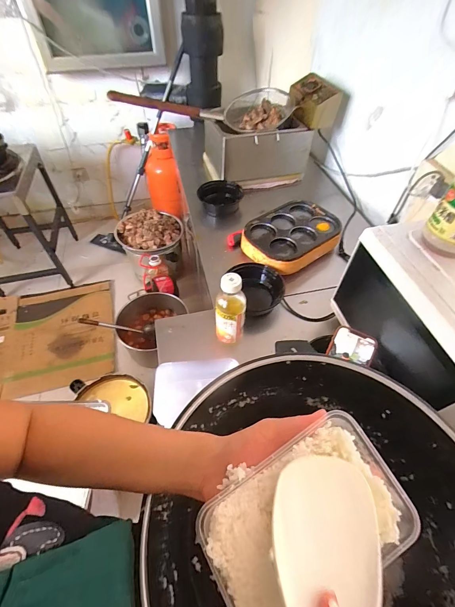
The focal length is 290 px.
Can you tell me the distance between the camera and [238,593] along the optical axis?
0.727 feet

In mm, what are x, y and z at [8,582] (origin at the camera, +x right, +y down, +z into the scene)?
(-111, 142, 148)

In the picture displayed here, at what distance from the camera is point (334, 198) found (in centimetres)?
122.7

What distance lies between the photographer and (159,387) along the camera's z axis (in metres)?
0.610

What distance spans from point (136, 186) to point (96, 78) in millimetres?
659

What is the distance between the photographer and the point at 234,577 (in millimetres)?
224

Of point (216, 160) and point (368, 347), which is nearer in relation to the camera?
point (368, 347)

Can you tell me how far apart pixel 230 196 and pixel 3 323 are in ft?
5.299

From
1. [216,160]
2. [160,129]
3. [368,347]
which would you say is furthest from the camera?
[160,129]

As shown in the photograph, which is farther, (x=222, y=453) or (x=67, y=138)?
(x=67, y=138)

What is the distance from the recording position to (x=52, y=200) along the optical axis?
6.855 feet

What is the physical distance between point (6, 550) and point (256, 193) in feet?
3.903

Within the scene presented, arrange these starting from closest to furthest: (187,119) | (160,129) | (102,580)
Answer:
(102,580) < (187,119) < (160,129)

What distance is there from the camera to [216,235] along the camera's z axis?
1030mm

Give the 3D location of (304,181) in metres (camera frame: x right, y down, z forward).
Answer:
(0.331, -0.523, 1.254)

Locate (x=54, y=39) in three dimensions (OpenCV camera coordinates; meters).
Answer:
(-0.951, -1.450, 1.609)

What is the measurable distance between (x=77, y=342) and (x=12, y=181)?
894 millimetres

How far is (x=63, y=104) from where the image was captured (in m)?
1.822

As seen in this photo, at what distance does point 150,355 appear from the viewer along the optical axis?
1574 mm

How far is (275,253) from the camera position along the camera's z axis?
2.723 feet

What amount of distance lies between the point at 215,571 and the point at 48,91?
7.967ft

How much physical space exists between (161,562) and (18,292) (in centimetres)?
205.6

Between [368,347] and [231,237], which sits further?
[231,237]
